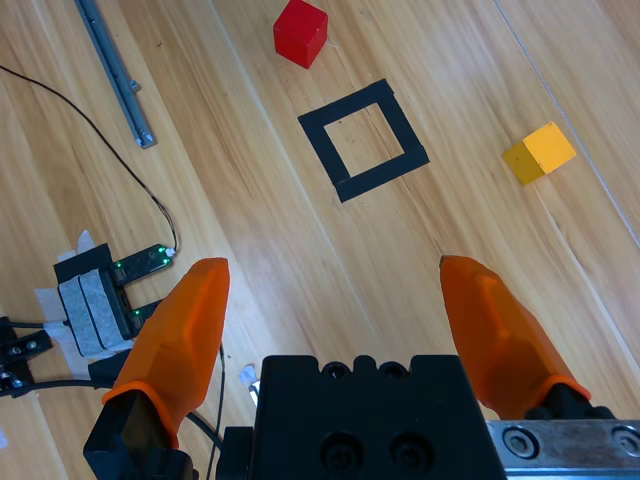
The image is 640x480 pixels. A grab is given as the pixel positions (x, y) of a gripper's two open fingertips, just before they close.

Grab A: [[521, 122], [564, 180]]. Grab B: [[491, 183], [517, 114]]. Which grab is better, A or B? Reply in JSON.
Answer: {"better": "A", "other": "slips"}

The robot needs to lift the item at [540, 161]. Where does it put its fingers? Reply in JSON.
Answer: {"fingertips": [[498, 143], [565, 170]]}

